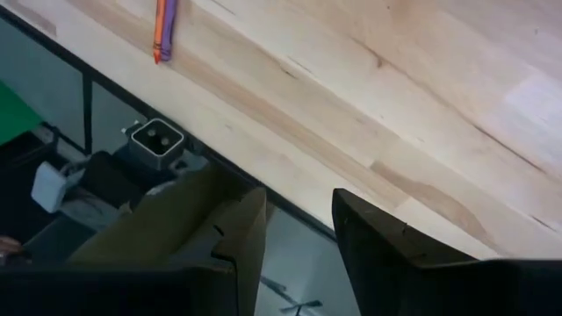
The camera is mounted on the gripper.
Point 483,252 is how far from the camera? 10.8 in.
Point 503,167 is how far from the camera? 8.8 in.
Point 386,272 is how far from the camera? 2.7 in.
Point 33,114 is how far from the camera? 82.0 in.
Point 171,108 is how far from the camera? 13.1 in.
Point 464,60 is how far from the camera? 7.7 in.
